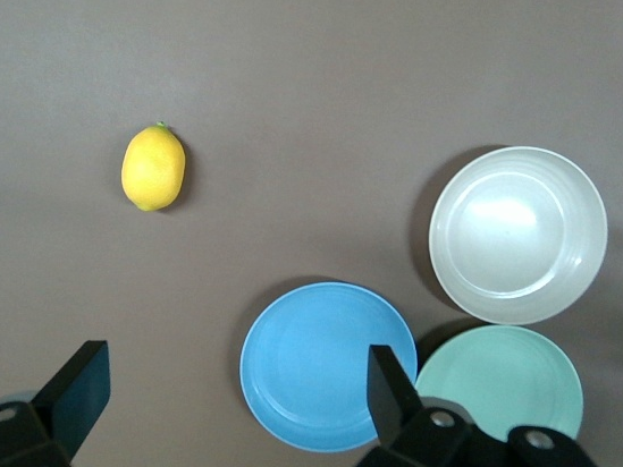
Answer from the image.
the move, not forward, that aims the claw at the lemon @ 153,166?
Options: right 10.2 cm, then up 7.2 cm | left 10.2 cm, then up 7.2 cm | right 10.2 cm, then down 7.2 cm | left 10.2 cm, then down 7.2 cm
left 10.2 cm, then up 7.2 cm
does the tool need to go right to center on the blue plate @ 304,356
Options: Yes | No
Yes
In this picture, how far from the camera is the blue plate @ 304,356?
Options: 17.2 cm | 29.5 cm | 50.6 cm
50.6 cm
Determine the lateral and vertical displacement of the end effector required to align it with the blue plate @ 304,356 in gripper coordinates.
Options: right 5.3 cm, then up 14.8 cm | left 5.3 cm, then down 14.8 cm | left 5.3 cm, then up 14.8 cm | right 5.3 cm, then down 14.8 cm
right 5.3 cm, then down 14.8 cm
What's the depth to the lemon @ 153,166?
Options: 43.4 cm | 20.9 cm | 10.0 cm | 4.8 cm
43.4 cm
